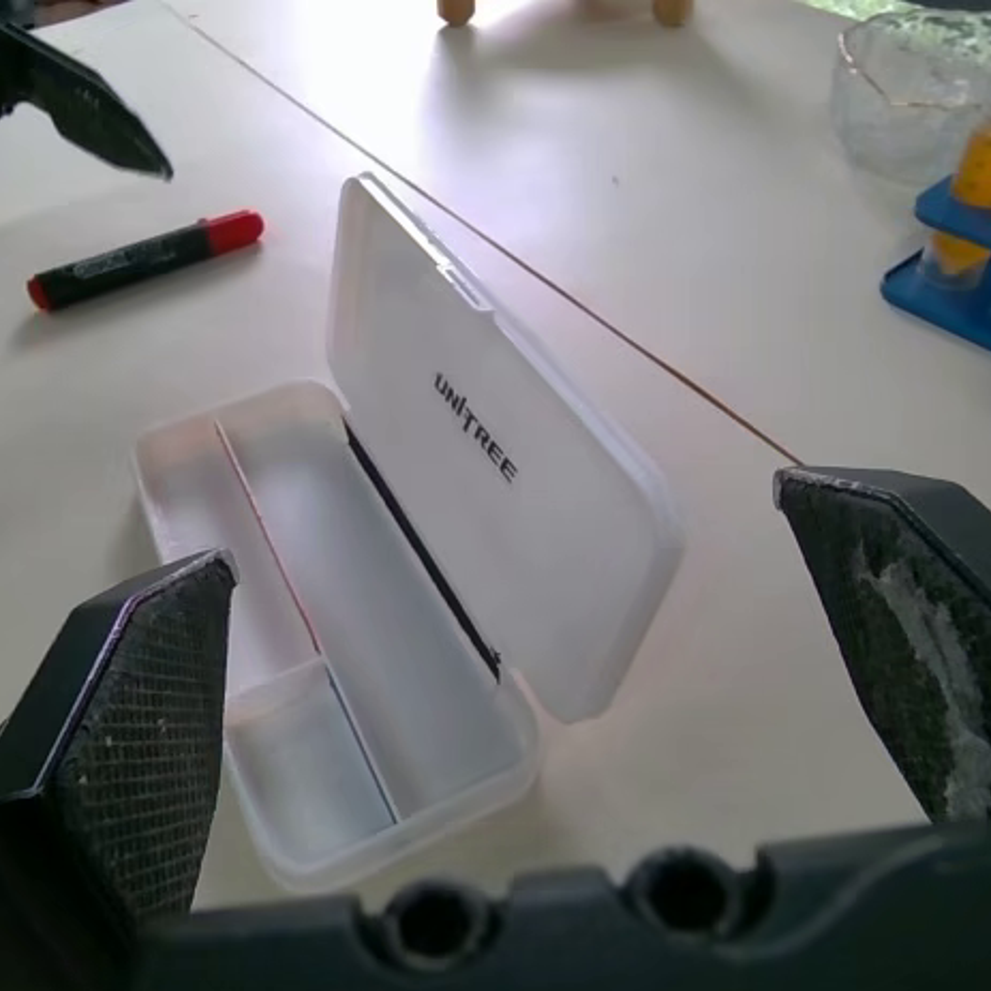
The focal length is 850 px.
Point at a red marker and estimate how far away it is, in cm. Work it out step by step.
Position in the image: (82, 279)
Opposite edges: (32, 297), (261, 220)
Size in the image = sqrt((261 - 32)^2 + (297 - 220)^2) = 242 px
Actual size ≈ 12.2 cm
Depth = focal length * actual size / size in the image = 850 * 12.2 / 242 = 42.9 cm
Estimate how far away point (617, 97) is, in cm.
56.3
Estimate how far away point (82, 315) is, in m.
0.407
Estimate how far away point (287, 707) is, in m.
0.264
